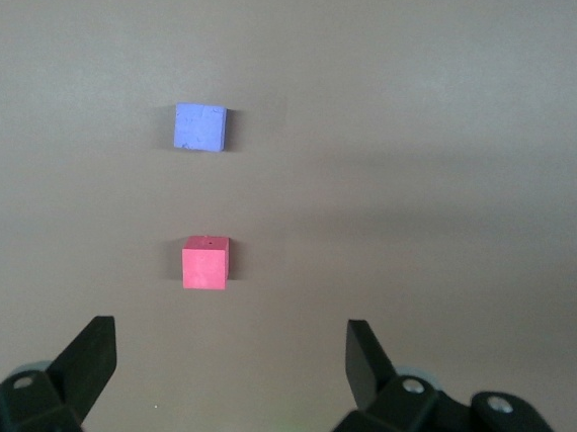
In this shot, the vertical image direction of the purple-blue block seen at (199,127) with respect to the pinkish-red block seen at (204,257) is up.
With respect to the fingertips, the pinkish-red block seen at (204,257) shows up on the left side of the frame.
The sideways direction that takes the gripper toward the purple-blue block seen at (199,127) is left.
